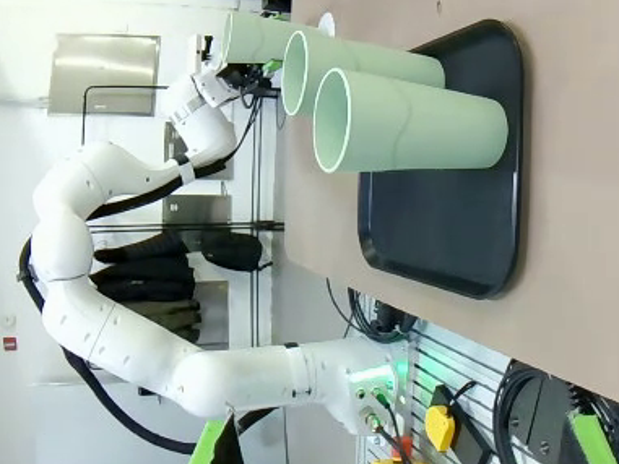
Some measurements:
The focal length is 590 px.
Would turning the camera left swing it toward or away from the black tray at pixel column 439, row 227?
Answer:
away from
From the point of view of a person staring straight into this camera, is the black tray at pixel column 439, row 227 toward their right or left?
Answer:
left
